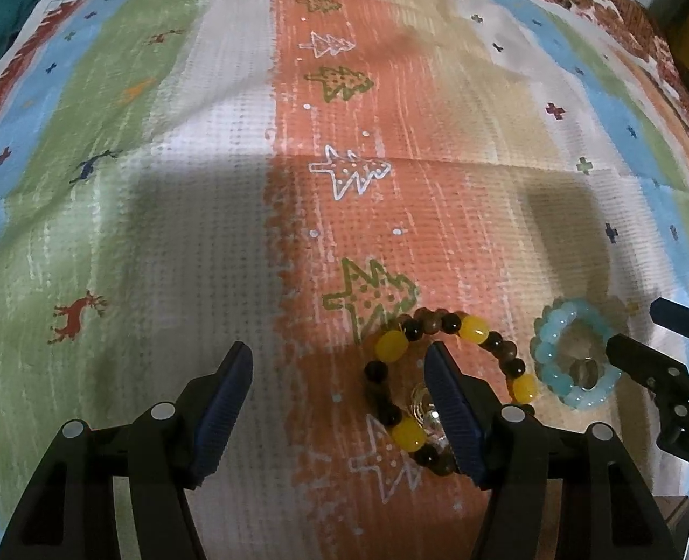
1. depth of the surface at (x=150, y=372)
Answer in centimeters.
11.8 cm
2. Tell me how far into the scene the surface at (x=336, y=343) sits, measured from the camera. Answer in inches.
5.4 in
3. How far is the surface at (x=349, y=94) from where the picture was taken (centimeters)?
18.1 cm
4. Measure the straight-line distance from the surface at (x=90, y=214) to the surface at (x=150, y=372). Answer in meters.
0.089 m
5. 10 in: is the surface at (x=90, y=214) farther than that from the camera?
No
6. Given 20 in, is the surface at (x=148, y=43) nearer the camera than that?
Yes
